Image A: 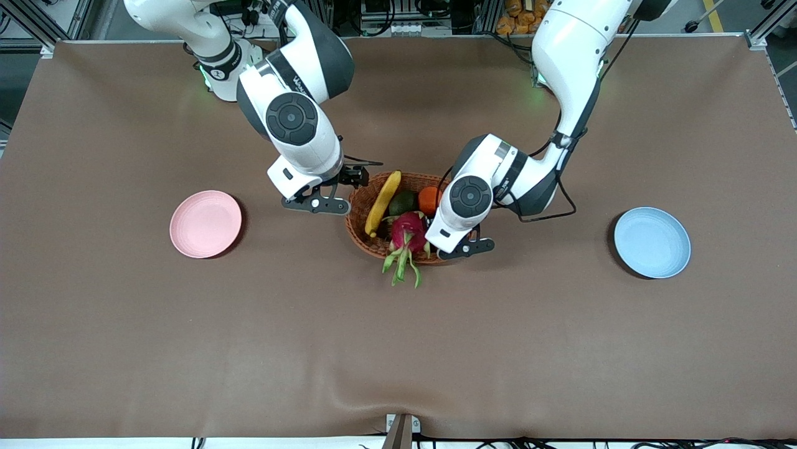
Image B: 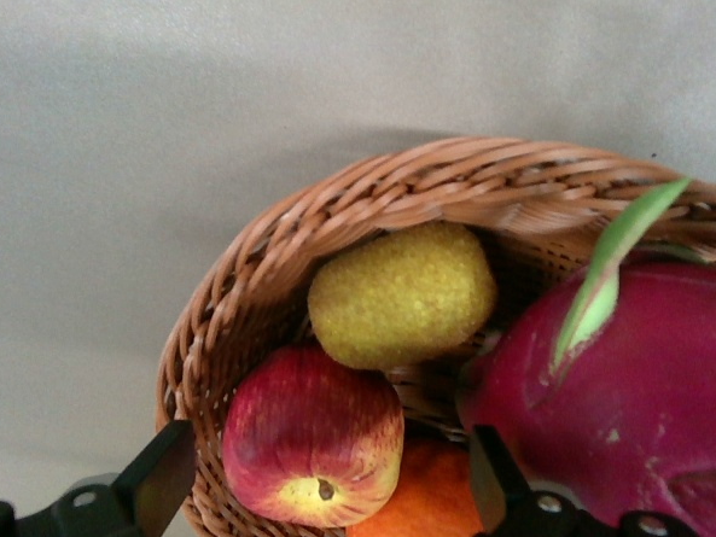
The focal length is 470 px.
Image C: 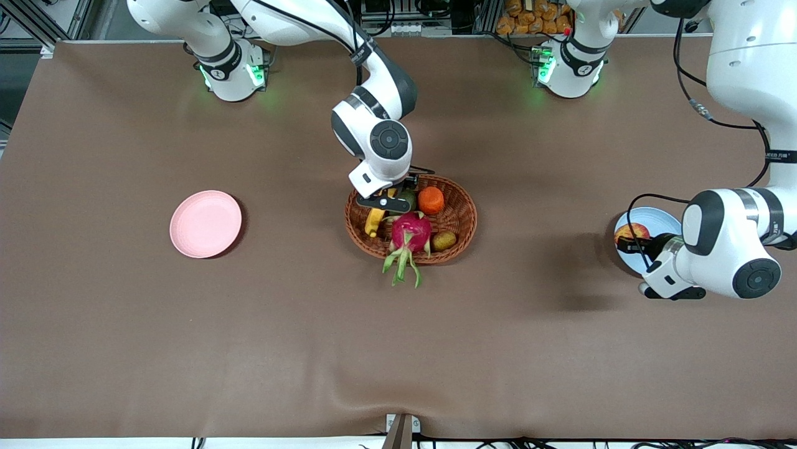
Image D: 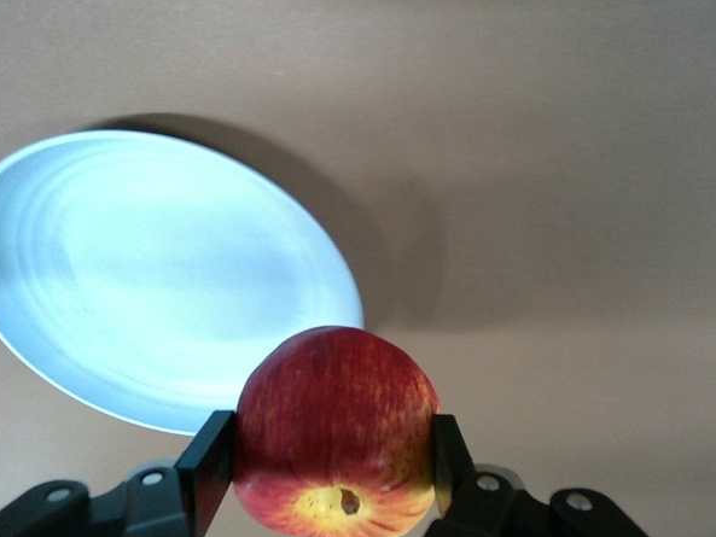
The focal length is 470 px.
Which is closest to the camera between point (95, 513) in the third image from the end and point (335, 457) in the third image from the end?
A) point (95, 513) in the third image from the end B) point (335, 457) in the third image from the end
A

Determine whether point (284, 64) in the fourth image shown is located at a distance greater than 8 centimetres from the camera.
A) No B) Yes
B

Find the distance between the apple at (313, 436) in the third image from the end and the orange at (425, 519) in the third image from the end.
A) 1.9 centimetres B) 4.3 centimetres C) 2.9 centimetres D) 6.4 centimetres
D

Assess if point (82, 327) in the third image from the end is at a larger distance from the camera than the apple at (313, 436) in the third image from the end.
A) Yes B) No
A

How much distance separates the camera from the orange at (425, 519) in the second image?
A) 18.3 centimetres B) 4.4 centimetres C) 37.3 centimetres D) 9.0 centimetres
A

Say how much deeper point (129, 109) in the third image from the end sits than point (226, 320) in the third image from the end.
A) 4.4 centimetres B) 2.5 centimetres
A

